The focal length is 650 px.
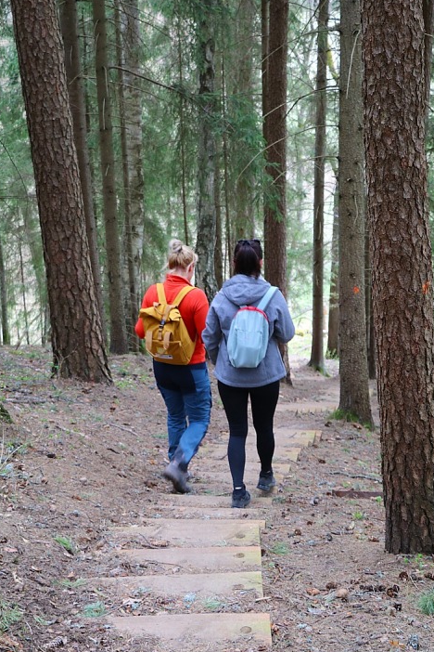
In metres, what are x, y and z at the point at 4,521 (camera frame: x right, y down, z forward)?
(-1.31, 1.20, 3.98)

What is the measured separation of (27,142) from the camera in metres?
16.9

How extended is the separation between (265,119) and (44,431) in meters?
8.44

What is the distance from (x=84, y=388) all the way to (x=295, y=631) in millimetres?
5781

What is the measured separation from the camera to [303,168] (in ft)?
93.6

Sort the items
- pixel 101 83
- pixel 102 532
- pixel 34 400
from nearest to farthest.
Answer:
pixel 102 532
pixel 34 400
pixel 101 83

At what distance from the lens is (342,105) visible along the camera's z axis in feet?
30.5

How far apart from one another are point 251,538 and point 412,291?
1.95m

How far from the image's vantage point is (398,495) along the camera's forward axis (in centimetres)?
393

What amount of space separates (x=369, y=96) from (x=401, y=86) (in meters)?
0.18

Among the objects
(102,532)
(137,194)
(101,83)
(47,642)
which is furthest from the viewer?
(137,194)

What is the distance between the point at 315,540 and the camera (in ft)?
15.1

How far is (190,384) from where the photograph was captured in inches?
234

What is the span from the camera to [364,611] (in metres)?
3.27

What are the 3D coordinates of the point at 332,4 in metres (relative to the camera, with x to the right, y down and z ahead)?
(2.81, -7.82, 15.84)

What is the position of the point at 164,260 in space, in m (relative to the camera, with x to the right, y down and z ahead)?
(-1.69, -2.11, 20.89)

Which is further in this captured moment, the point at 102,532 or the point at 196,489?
the point at 196,489

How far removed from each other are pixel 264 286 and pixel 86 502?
7.20ft

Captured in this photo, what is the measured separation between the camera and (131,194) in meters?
15.0

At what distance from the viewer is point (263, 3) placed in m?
13.6

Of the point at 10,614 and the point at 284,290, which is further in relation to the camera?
the point at 284,290

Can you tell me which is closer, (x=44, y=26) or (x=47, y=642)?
(x=47, y=642)

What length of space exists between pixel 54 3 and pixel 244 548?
23.5 ft
